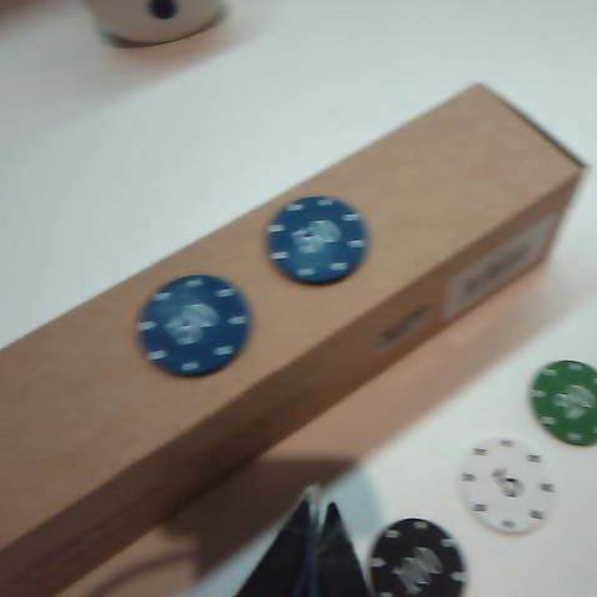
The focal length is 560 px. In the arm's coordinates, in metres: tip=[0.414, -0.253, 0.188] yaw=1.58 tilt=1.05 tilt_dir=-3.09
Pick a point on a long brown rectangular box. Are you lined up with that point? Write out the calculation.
Long brown rectangular box: pixel (448, 163)
Going straight down, the gripper lands at: (369, 592)
Offset right in the picture ≈ 0.034 m
Offset up in the picture ≈ 0.153 m
Picture right, in the arm's axes = (cos(yaw), sin(yaw)) = (cos(1.58), sin(1.58)) = (-0.009, 1.000)
Picture up, in the arm's axes = (-sin(yaw), cos(yaw)) = (-1.000, -0.009)
Move = offset right × picture right + offset up × picture up = 0.034 × (-0.009, 1.000) + 0.153 × (-1.000, -0.009) = (-0.153, 0.033) m
Goal = tip + move = (0.414, -0.253) + (-0.153, 0.033) = (0.261, -0.220) m
Length of the move = √((-0.153)² + 0.033²) = 0.157 m
Lined up (within 0.02 m)? 0.157 ≥ 0.02, so no
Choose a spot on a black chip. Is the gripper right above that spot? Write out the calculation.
Black chip: pixel (419, 556)
Going straight down, the gripper lands at: (369, 592)
Offset right in the picture ≈ 0.020 m
Offset up in the picture ≈ 0.013 m
Picture right, in the arm's axes = (cos(yaw), sin(yaw)) = (cos(1.58), sin(1.58)) = (-0.009, 1.000)
Picture up, in the arm's axes = (-sin(yaw), cos(yaw)) = (-1.000, -0.009)
Move = offset right × picture right + offset up × picture up = 0.020 × (-0.009, 1.000) + 0.013 × (-1.000, -0.009) = (-0.013, 0.020) m
Goal = tip + move = (0.414, -0.253) + (-0.013, 0.020) = (0.401, -0.233) m
Length of the move = √((-0.013)² + 0.020²) = 0.024 m
Lined up (within 0.02 m)? 0.024 ≥ 0.02, so no
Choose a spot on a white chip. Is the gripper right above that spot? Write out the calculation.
White chip: pixel (505, 483)
Going straight down, the gripper lands at: (369, 592)
Offset right in the picture ≈ 0.056 m
Offset up in the picture ≈ 0.041 m
Picture right, in the arm's axes = (cos(yaw), sin(yaw)) = (cos(1.58), sin(1.58)) = (-0.009, 1.000)
Picture up, in the arm's axes = (-sin(yaw), cos(yaw)) = (-1.000, -0.009)
Move = offset right × picture right + offset up × picture up = 0.056 × (-0.009, 1.000) + 0.041 × (-1.000, -0.009) = (-0.042, 0.056) m
Goal = tip + move = (0.414, -0.253) + (-0.042, 0.056) = (0.372, -0.197) m
Length of the move = √((-0.042)² + 0.056²) = 0.070 m
Lined up (within 0.02 m)? 0.070 ≥ 0.02, so no
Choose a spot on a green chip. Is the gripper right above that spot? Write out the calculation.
Green chip: pixel (573, 399)
Going straight down, the gripper lands at: (369, 592)
Offset right in the picture ≈ 0.091 m
Offset up in the picture ≈ 0.078 m
Picture right, in the arm's axes = (cos(yaw), sin(yaw)) = (cos(1.58), sin(1.58)) = (-0.009, 1.000)
Picture up, in the arm's axes = (-sin(yaw), cos(yaw)) = (-1.000, -0.009)
Move = offset right × picture right + offset up × picture up = 0.091 × (-0.009, 1.000) + 0.078 × (-1.000, -0.009) = (-0.079, 0.090) m
Goal = tip + move = (0.414, -0.253) + (-0.079, 0.090) = (0.335, -0.163) m
Length of the move = √((-0.079)² + 0.090²) = 0.120 m
Lined up (within 0.02 m)? 0.120 ≥ 0.02, so no
